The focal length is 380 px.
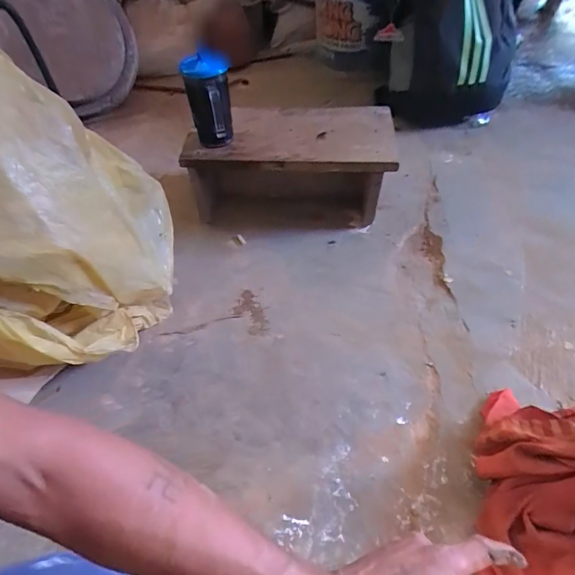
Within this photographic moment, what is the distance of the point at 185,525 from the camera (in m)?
0.27

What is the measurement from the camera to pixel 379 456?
498 millimetres

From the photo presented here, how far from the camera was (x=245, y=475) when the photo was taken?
486 mm

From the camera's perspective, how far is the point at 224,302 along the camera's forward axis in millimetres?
662

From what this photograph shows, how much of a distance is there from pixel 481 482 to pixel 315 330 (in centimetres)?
29.9

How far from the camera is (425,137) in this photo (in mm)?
928

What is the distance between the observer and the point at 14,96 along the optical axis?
1.327 ft

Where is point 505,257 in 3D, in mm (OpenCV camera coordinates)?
(387, -53, 668)

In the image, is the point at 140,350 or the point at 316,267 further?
the point at 316,267

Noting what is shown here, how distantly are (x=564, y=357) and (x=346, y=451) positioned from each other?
14.07 inches

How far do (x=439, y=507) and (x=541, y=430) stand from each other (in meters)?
0.15

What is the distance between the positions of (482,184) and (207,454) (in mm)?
750

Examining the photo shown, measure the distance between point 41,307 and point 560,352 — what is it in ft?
2.44

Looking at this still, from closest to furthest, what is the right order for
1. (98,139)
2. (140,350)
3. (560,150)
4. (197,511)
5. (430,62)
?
(197,511) < (98,139) < (140,350) < (430,62) < (560,150)

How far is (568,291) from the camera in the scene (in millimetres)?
626

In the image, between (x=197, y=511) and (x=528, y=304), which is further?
(x=528, y=304)

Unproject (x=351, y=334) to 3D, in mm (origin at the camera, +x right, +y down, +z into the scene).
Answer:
(105, 76, 615)

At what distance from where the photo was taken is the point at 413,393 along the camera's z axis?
54.8 cm

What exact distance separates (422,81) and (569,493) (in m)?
0.85

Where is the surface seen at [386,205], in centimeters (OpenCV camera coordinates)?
(21.0, -17.3, 80.0)

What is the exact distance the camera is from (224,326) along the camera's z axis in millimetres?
636

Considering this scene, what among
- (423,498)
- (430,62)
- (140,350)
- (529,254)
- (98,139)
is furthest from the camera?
(430,62)
